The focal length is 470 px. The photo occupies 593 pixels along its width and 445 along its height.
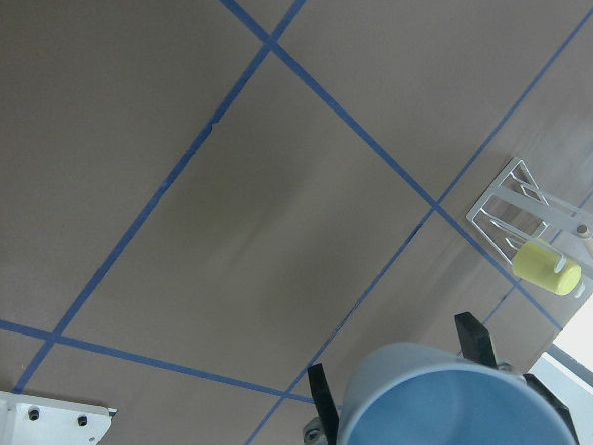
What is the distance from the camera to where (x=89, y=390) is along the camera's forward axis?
22.51 inches

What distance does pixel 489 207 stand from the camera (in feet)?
2.681

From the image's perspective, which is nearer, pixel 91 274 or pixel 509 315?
pixel 91 274

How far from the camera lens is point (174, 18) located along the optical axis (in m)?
0.427

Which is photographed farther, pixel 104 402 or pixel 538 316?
pixel 538 316

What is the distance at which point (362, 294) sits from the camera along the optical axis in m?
0.752

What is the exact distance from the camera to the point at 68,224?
46.6cm

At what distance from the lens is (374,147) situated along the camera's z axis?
62.0 centimetres

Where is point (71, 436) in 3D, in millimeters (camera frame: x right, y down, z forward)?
(-277, 264, 578)

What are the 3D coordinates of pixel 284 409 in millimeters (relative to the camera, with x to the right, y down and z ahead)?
(-19, 317, 792)

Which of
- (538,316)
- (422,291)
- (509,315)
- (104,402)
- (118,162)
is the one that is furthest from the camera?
(538,316)

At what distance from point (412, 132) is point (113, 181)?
0.393 meters

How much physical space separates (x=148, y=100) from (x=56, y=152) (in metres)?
0.095

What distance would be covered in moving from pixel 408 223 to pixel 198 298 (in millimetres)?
341

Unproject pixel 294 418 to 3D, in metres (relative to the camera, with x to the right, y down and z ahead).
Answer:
(-0.003, 0.343, 0.818)

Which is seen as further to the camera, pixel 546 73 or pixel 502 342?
pixel 502 342

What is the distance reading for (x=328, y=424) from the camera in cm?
29.0

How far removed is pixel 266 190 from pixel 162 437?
1.300 feet

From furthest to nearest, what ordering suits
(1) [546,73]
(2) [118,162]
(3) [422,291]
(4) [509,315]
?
(4) [509,315]
(3) [422,291]
(1) [546,73]
(2) [118,162]

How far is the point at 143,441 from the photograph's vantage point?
65.8cm

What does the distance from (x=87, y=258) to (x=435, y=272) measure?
0.577 metres

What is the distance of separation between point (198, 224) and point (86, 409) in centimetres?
27.3

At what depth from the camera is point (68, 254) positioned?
48.0cm
